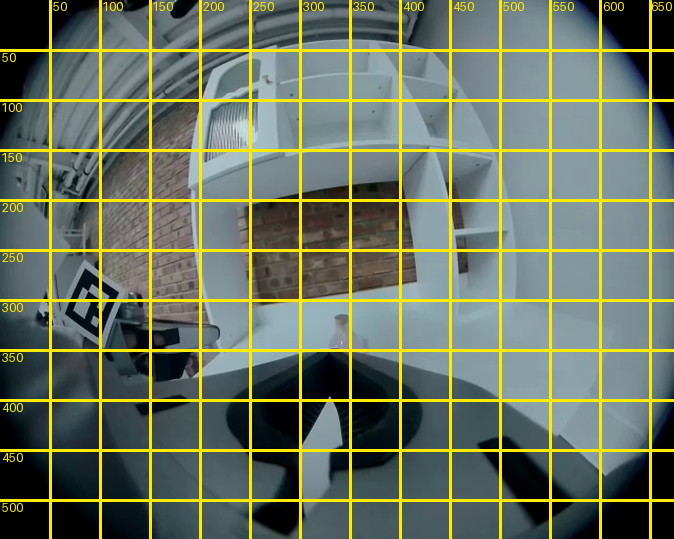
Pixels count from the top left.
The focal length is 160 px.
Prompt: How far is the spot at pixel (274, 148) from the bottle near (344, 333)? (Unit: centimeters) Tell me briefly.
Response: Estimated: 46.2 cm.

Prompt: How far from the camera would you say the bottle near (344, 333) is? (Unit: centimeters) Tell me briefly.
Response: Close to 31.9 cm.

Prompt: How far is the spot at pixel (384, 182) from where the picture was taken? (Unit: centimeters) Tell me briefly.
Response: That's 63.2 cm.

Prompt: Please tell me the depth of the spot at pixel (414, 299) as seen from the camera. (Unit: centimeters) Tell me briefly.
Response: 59.2 cm, roughly.

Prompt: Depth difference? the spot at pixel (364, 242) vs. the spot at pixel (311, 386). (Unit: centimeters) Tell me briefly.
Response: 57.6 cm behind.

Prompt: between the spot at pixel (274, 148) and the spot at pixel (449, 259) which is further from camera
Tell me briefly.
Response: The spot at pixel (449, 259) is deeper.

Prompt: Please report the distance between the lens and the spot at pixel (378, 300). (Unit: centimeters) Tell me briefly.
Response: 60.1 cm or so.

